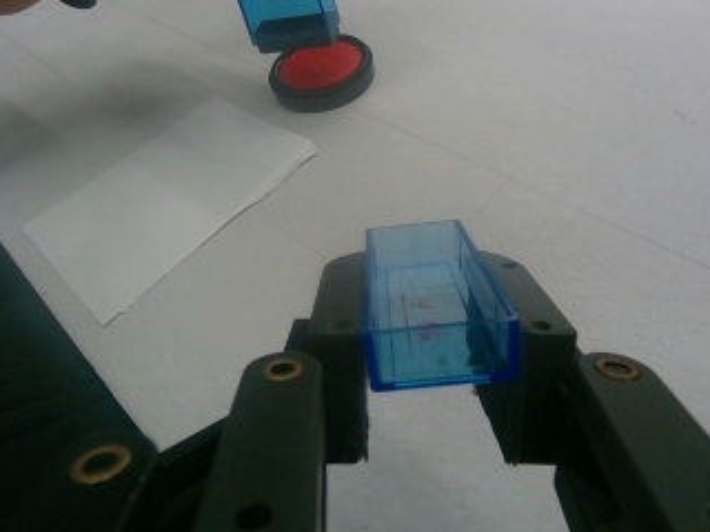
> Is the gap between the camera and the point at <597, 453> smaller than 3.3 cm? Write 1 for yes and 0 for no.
0
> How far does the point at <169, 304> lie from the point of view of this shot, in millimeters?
238 mm
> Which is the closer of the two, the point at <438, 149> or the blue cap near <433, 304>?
the blue cap near <433, 304>
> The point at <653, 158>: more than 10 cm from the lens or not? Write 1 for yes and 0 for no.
1
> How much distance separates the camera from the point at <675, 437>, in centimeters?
5.5 cm
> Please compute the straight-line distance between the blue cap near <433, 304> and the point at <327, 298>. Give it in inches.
0.8 in
